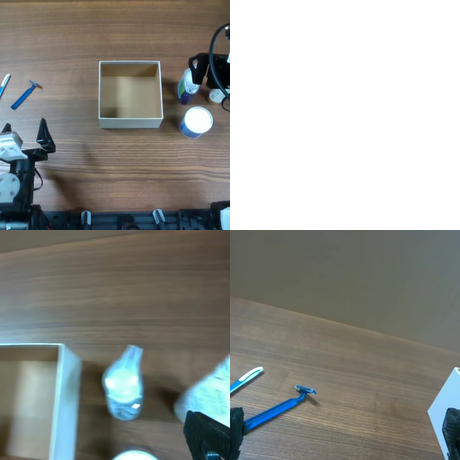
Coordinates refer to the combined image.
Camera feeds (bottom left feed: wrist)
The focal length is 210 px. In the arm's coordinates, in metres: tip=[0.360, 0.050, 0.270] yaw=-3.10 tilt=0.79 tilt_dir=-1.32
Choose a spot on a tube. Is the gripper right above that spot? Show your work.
Tube: at (223, 397)
Going straight down, the gripper lands at: (120, 419)
Gap right in the image ≈ 0.100 m
Gap up in the image ≈ 0.020 m
Image right, in the arm's axes = (cos(yaw), sin(yaw)) = (cos(-3.10), sin(-3.10)) = (-0.999, -0.042)
Image up, in the arm's axes = (-sin(yaw), cos(yaw)) = (0.042, -0.999)
Move = gap right × image right + gap up × image up = 0.100 × (-0.999, -0.042) + 0.020 × (0.042, -0.999) = (-0.099, -0.024) m
New position = tip + move = (0.360, 0.050) + (-0.099, -0.024) = (0.261, 0.026) m
Length of the move = √((-0.099)² + (-0.024)²) = 0.102 m
Lined up (within 0.02 m)? 0.102 ≥ 0.02, so no
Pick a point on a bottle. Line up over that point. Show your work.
Bottle: at (123, 383)
Going straight down, the gripper lands at: (120, 419)
Gap right in the image ≈ 0.008 m
Gap up in the image ≈ 0.036 m
Image right, in the arm's axes = (cos(yaw), sin(yaw)) = (cos(-3.10), sin(-3.10)) = (-0.999, -0.042)
Image up, in the arm's axes = (-sin(yaw), cos(yaw)) = (0.042, -0.999)
Move = gap right × image right + gap up × image up = 0.008 × (-0.999, -0.042) + 0.036 × (0.042, -0.999) = (-0.006, -0.036) m
New position = tip + move = (0.360, 0.050) + (-0.006, -0.036) = (0.354, 0.014) m
Length of the move = √((-0.006)² + (-0.036)²) = 0.036 m
Lined up to begin with (within 0.02 m)? 0.036 ≥ 0.02, so no
